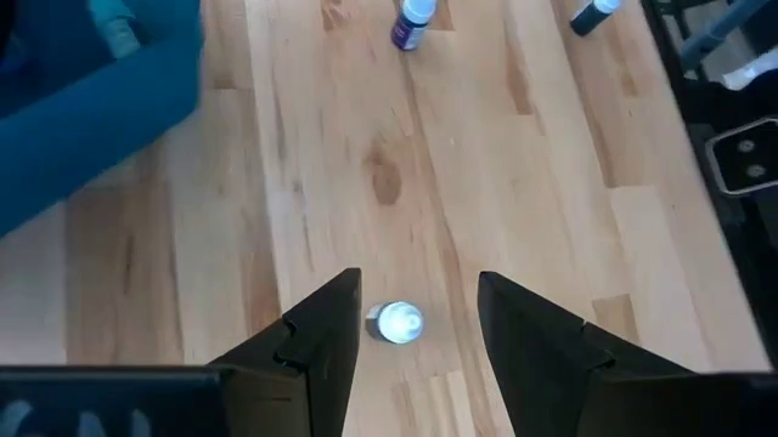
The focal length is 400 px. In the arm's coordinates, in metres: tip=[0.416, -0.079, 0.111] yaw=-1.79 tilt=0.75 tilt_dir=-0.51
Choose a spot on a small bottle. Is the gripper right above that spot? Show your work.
Small bottle: pixel (409, 28)
Going straight down, the gripper lands at: (377, 318)
Offset right in the image ≈ 0.017 m
Offset up in the image ≈ 0.168 m
Image right, in the arm's axes = (cos(yaw), sin(yaw)) = (cos(-1.79), sin(-1.79)) = (-0.217, -0.976)
Image up, in the arm's axes = (-sin(yaw), cos(yaw)) = (0.976, -0.217)
Move = offset right × image right + offset up × image up = 0.017 × (-0.217, -0.976) + 0.168 × (0.976, -0.217) = (0.160, -0.053) m
Target = tip + move = (0.416, -0.079) + (0.160, -0.053) = (0.576, -0.132) m
Length of the move = √(0.160² + (-0.053)²) = 0.169 m
Lined up (within 0.02 m)? 0.169 ≥ 0.02, so no
